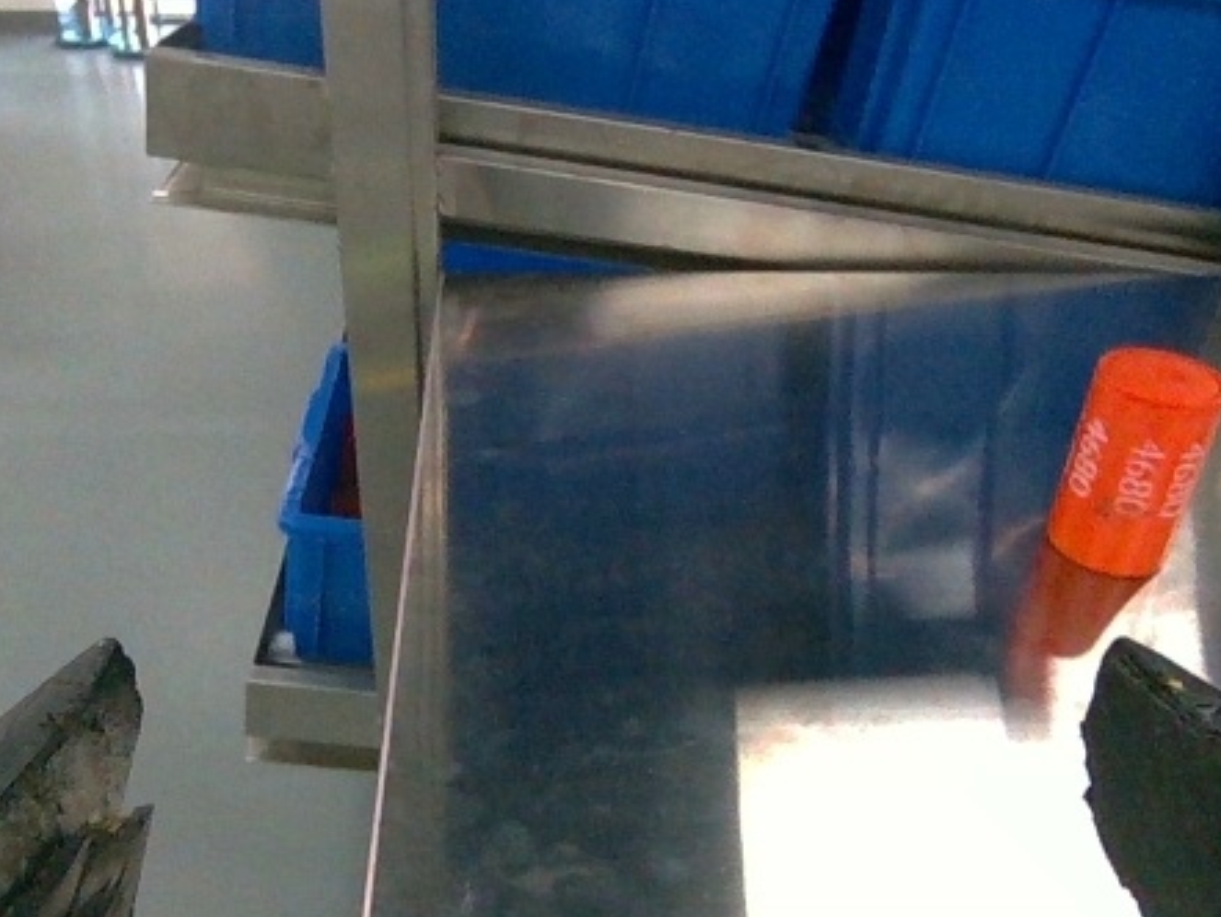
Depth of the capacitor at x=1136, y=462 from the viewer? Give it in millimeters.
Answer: 430 mm
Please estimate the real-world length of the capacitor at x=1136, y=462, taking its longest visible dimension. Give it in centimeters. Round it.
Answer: 9 cm
